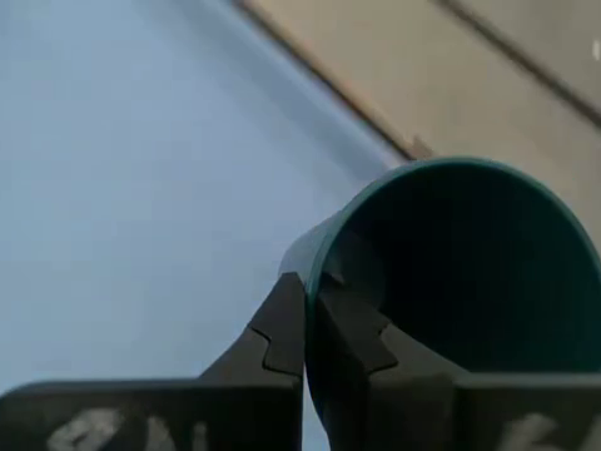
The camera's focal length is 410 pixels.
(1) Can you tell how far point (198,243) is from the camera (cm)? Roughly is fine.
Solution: 24 cm
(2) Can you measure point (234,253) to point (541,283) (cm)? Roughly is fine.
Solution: 16 cm
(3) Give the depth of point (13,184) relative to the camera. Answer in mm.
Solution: 226 mm
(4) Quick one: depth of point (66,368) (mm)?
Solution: 208 mm
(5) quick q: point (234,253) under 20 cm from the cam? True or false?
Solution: False
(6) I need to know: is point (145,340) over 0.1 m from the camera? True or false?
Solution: True
